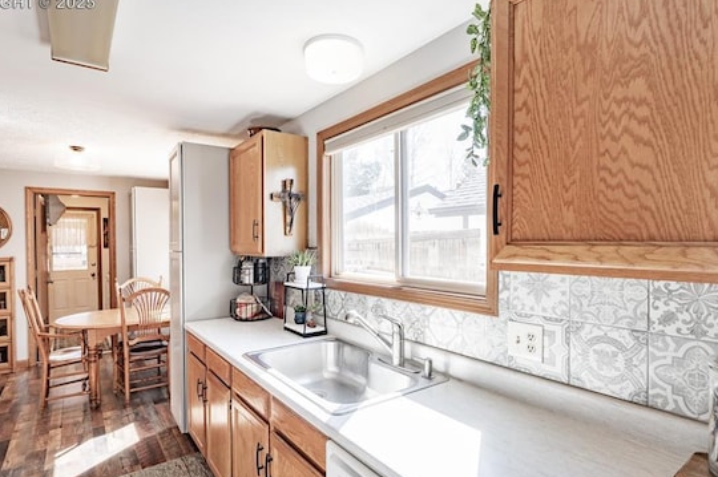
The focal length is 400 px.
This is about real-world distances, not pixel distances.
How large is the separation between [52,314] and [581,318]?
20.9ft

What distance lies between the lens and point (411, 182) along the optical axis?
1.92m

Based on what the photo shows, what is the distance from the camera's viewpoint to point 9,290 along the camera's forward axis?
427 centimetres

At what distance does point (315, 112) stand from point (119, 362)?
3026 mm

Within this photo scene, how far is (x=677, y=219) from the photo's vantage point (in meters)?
0.72

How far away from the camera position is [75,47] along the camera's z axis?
5.17 ft

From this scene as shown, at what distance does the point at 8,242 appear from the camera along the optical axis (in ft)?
14.3

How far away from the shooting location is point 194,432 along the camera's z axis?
2510 mm

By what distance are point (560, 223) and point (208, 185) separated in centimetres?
245

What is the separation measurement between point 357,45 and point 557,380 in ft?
4.74

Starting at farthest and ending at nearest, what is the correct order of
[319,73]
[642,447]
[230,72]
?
[230,72], [319,73], [642,447]

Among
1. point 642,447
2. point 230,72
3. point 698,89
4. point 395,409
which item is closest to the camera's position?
point 698,89

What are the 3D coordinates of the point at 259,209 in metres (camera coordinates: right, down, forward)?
(-0.61, -0.18, 2.44)

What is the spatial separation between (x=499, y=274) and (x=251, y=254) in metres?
1.66

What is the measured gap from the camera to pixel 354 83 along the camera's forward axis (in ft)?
7.05

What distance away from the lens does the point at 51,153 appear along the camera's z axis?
3681 mm

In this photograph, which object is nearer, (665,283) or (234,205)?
(665,283)

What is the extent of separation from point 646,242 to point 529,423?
2.09 feet

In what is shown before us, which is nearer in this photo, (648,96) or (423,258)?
(648,96)

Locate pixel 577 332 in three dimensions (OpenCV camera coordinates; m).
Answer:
(0.65, 0.28, 1.17)

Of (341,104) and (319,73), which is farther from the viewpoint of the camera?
(341,104)

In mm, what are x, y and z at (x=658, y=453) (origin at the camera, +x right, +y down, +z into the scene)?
(717, 516, 944)

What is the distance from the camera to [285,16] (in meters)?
1.52
